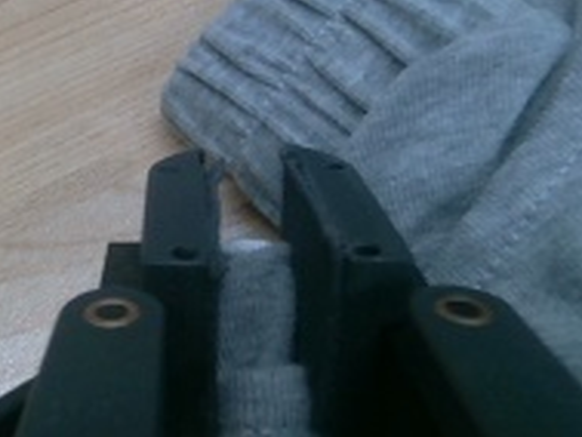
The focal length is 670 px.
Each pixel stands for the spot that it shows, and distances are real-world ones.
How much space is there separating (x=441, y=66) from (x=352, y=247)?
41 millimetres

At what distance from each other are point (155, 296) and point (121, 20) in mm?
76

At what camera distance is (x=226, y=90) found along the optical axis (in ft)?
0.348

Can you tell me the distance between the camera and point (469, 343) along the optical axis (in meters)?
0.070

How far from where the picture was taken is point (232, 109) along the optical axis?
105 mm

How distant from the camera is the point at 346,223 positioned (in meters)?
0.082

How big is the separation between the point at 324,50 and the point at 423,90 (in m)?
0.018

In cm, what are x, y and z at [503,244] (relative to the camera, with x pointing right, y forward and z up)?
(2.9, 9.9, -0.3)

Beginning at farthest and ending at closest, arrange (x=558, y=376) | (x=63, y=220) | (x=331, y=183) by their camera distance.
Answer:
1. (x=63, y=220)
2. (x=331, y=183)
3. (x=558, y=376)

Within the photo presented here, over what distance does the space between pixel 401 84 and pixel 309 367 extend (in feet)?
0.152

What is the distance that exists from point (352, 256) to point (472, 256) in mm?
28

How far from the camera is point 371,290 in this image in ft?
0.254

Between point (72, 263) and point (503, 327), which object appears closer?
point (503, 327)

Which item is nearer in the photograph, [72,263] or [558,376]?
[558,376]

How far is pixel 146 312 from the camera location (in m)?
0.069

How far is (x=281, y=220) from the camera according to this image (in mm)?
96

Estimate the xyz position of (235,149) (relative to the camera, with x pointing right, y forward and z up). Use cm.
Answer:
(-0.9, 10.3, 1.1)

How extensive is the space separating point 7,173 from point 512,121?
0.083m

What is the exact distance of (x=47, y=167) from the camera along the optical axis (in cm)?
11.4

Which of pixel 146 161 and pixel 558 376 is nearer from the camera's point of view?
pixel 558 376

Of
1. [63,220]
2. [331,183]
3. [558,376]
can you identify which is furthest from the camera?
[63,220]

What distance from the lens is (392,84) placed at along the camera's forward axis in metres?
0.108

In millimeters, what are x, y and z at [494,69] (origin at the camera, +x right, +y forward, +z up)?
(30, 106, 23)
